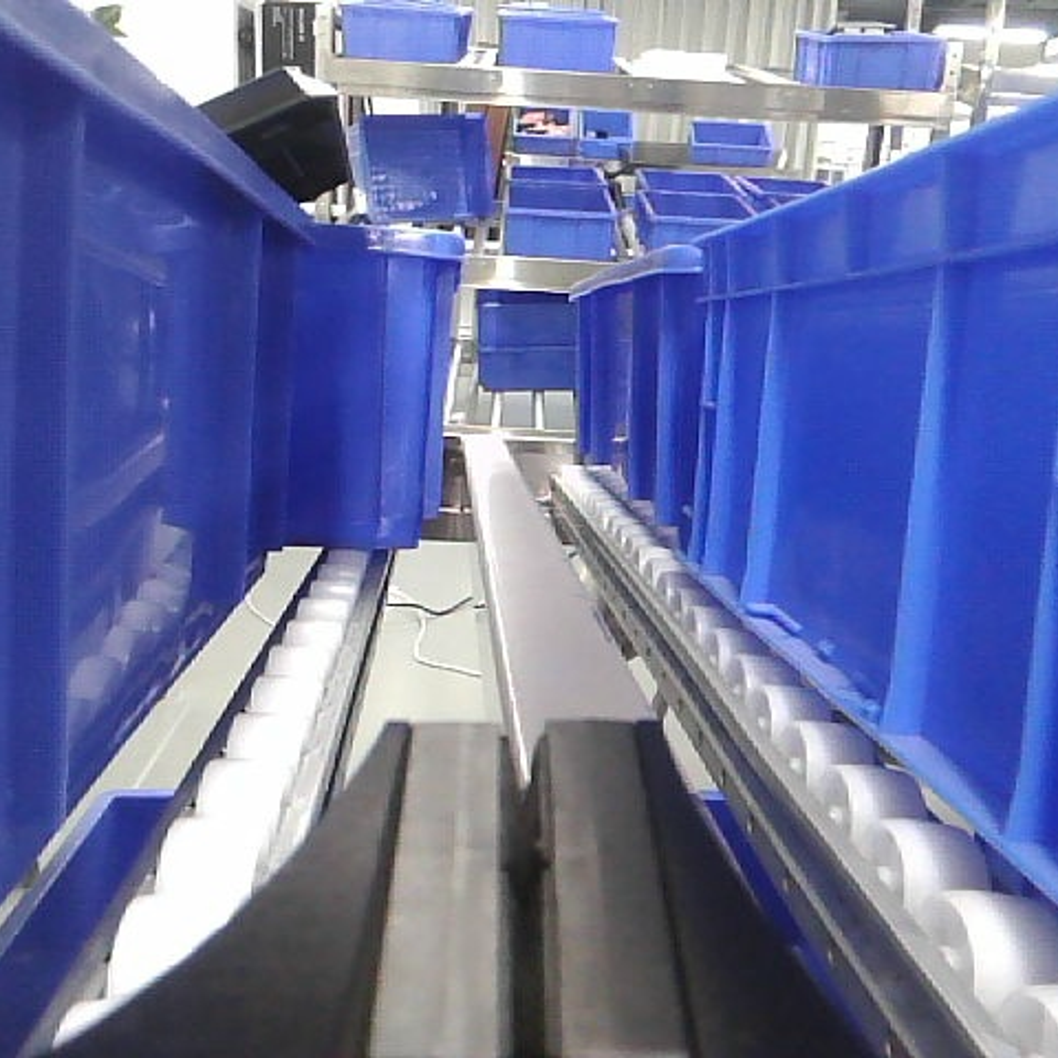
Input: Report the depth value at the blue bin near <373, 347>. (Unit: metres) No need to be exact. Tell me briefly.
Output: Around 0.54 m.
Input: With the gripper opened to 0.05 m, will the blue bin near <373, 347> fit between the fingers? True or false?
Output: False
